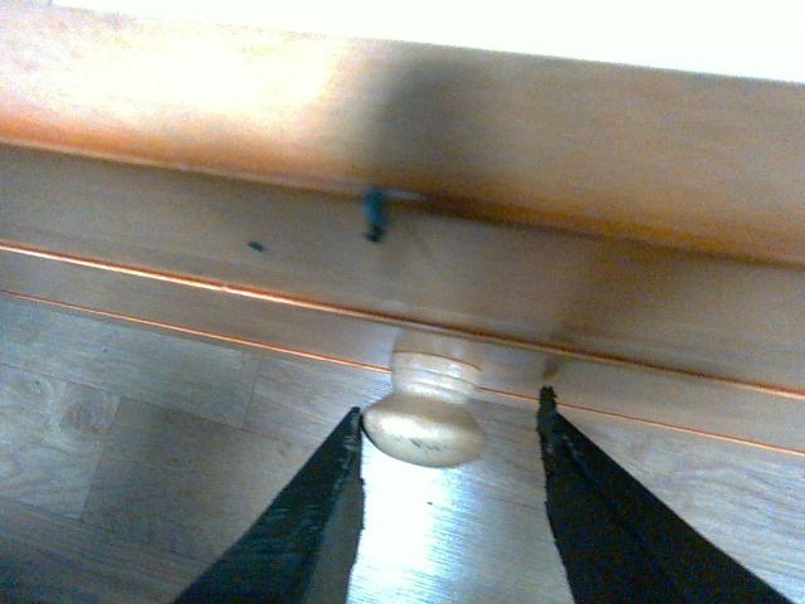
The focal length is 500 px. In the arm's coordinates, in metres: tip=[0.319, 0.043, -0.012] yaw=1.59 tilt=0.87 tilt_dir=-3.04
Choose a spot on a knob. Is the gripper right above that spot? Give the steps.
Knob: at (424, 424)
Going straight down, the gripper lands at: (442, 420)
Offset right in the image ≈ -0.003 m
Offset up in the image ≈ -0.002 m
Image right, in the arm's axes = (cos(yaw), sin(yaw)) = (cos(1.59), sin(1.59)) = (-0.019, 1.000)
Image up, in the arm's axes = (-sin(yaw), cos(yaw)) = (-1.000, -0.019)
Move = offset right × image right + offset up × image up = -0.003 × (-0.019, 1.000) + (-0.002) × (-1.000, -0.019) = (0.002, -0.003) m
Goal = tip + move = (0.319, 0.043) + (0.002, -0.003) = (0.321, 0.040) m
Length of the move = √(0.002² + (-0.003)²) = 0.004 m
Lined up (within 0.02 m)? 0.004 < 0.02, so yes
